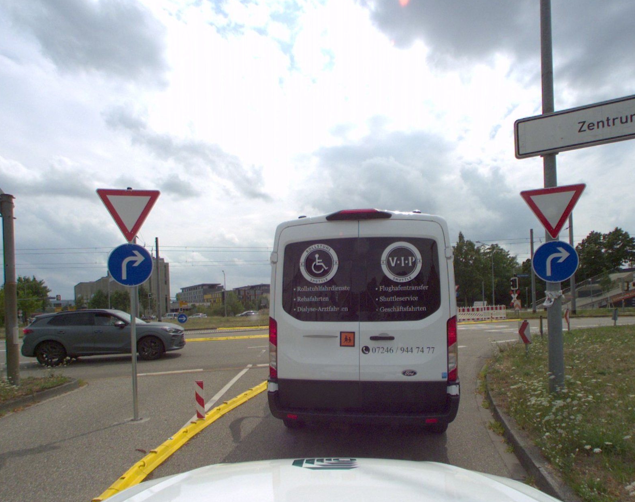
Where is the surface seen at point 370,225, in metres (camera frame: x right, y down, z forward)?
(0.55, -0.24, 4.07)

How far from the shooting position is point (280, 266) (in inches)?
163

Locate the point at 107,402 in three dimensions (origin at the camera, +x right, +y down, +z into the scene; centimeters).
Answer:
(-350, 248, 622)

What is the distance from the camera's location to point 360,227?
413 centimetres

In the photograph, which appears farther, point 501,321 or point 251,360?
point 501,321

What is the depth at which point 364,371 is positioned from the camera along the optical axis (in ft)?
12.2

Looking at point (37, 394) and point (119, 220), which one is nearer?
point (119, 220)

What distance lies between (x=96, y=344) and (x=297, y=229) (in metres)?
9.77

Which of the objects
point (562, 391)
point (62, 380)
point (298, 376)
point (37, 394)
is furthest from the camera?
point (62, 380)

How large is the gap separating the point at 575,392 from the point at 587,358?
14.6 ft

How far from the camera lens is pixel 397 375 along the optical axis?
3689mm

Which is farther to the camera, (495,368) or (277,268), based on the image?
(495,368)

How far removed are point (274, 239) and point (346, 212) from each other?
80 cm

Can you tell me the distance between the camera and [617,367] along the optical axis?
6946mm

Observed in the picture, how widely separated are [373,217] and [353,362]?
1.46m

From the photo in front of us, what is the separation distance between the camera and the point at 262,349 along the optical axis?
1351 centimetres

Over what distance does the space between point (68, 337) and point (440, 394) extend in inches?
442

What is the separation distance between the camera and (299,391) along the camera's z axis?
3900 mm

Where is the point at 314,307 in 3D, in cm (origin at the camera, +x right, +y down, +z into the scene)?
(-3, 59, 410)

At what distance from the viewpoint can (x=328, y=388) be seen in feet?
12.7

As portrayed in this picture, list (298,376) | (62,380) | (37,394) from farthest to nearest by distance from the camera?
(62,380) → (37,394) → (298,376)

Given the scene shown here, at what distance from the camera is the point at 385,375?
12.1 feet

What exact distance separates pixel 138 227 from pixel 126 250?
367 millimetres
